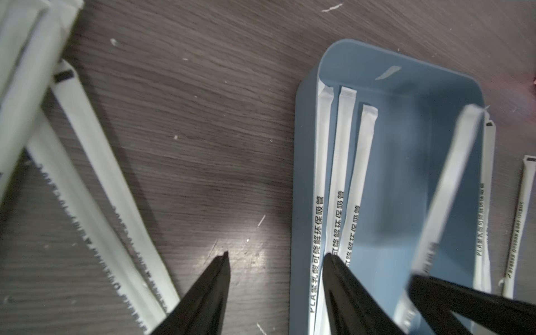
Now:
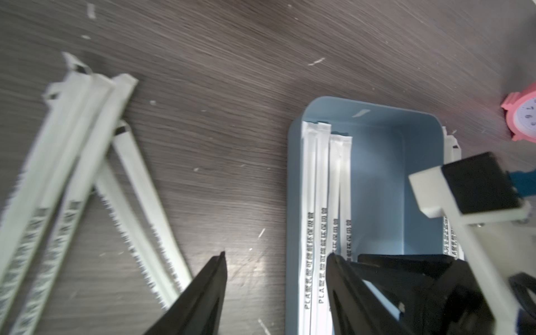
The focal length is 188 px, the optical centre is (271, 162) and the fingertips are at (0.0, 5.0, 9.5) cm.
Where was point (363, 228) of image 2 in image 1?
[381, 219]
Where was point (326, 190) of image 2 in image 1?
[343, 170]
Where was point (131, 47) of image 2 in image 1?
out of view
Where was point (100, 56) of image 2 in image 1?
out of view
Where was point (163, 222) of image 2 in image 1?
[131, 205]
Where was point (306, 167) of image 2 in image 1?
[318, 141]
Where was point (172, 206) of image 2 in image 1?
[143, 184]
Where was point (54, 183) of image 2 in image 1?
out of view
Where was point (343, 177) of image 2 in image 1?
[363, 155]
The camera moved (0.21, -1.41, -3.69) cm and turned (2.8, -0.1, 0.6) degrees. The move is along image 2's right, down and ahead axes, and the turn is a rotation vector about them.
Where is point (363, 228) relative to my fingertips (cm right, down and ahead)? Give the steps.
Same point in image 1: (381, 219)
Lens distortion: small
With the camera's turn undone = (381, 219) rotated by (-2.8, 0.1, -0.6) degrees = (384, 228)
Parallax in x = 384 - 363 = 21 px
Pixels from centre = 384 - 271 = 113 px
Depth = (focal length * move right - pixels from centre * move ahead) / parallax = (188 * 0.21 - 113 * (-3.69)) / 21 = (39.48 - (-416.97)) / 21 = 456.45 / 21 = 21.7 cm
Right of the camera ~ 10.6 cm
Down from the camera ~ 7.2 cm
Offset = (right, down, depth) - fingertips = (10.6, 7.2, 21.7) - (0.0, 5.0, 9.5) = (10.6, 2.2, 12.2) cm
Between the fingers? no
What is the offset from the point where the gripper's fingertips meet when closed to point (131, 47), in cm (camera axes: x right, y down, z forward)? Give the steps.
Same point in image 1: out of view, so can't triangulate
Estimated depth ~ 14.1 cm
Right of the camera ~ -10.5 cm
Down from the camera ~ -8.2 cm
Offset = (right, down, depth) - fingertips = (-10.5, -8.2, 14.1) - (0.0, 5.0, 9.5) = (-10.5, -13.2, 4.6) cm
Between the fingers? no
